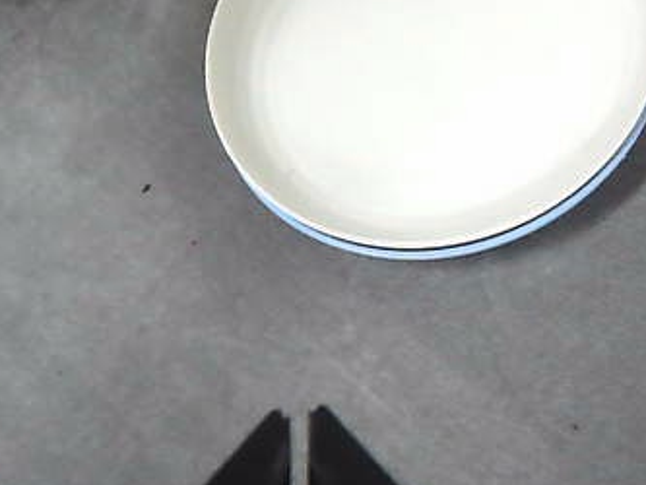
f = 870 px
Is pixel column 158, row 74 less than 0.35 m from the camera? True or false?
false
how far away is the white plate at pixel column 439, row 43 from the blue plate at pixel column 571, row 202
0.108 m
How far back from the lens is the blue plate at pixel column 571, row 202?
0.360 m
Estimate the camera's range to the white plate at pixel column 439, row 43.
0.418 m
